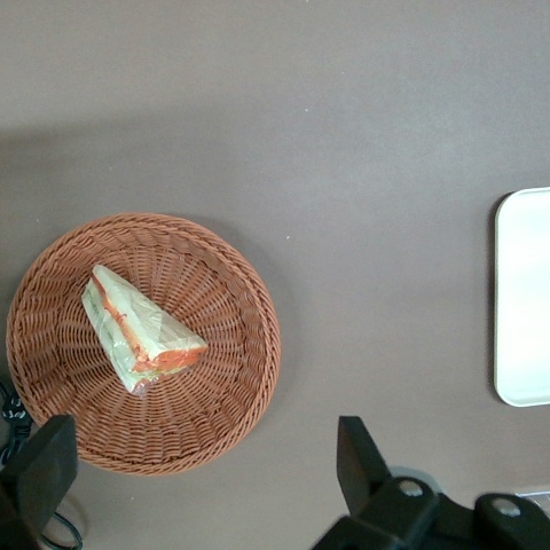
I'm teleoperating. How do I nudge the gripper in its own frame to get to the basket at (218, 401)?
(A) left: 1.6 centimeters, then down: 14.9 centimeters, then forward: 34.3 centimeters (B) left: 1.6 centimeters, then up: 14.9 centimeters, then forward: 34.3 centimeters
(A)
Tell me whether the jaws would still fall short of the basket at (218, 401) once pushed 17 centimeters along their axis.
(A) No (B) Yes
(B)
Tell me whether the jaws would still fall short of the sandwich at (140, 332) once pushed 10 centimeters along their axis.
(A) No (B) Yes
(B)
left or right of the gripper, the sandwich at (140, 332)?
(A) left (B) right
(A)
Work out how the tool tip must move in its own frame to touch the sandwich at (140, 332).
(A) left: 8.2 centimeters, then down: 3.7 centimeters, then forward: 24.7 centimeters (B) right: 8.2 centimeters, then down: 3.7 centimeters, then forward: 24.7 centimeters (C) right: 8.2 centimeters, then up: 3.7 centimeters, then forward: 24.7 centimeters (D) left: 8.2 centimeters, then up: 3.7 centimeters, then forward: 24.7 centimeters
(A)
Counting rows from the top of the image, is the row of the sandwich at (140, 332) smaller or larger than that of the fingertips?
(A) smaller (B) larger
(A)
